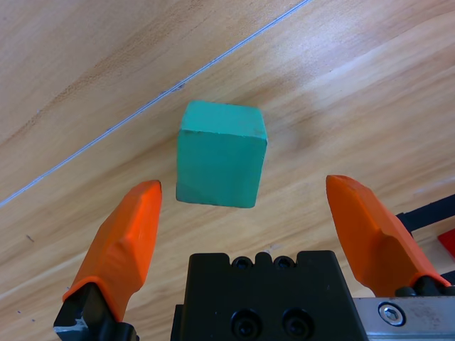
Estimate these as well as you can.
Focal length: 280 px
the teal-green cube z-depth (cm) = 12.7
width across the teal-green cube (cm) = 4.0
